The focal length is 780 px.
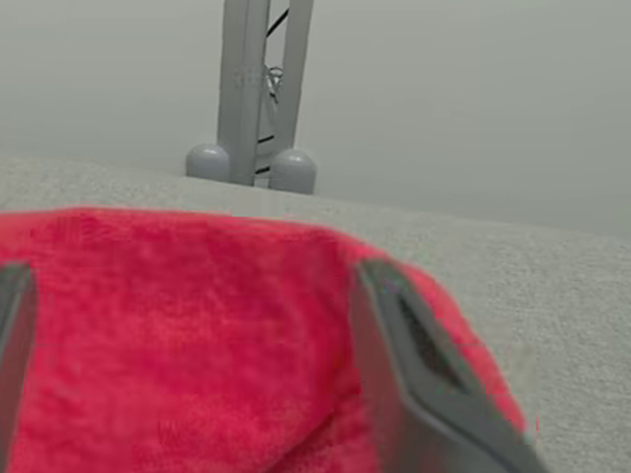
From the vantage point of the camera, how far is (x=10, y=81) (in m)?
0.65

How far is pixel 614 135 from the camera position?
2.133ft

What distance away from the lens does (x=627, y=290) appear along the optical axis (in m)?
0.34

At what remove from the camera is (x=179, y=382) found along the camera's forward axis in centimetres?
15.8

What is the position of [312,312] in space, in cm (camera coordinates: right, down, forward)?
(-0.1, 1.5, 15.9)

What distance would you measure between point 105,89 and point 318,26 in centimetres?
18.7

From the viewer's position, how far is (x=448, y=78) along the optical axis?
2.086ft

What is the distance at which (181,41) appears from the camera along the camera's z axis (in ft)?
2.04

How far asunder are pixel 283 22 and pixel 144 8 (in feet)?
0.37

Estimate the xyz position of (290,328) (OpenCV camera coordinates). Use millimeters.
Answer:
(-6, 19, 160)

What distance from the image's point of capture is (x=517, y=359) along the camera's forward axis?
28.8 cm

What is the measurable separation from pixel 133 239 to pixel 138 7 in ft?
1.60

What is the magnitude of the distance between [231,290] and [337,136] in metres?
0.52

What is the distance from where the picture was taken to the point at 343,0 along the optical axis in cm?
60.8

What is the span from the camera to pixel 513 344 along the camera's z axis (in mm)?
294

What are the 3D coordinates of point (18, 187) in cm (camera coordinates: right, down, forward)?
(-13.9, -2.3, 34.9)
